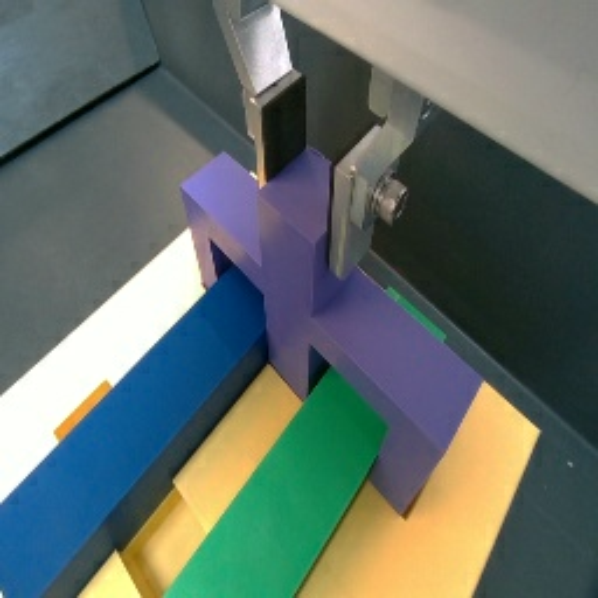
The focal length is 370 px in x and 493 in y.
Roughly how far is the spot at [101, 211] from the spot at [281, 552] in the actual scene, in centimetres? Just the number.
29.3
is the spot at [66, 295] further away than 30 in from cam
Nope.
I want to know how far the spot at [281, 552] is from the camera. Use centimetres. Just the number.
14.8
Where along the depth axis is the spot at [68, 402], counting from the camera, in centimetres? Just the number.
20.2
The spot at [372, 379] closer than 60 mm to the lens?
Nope.
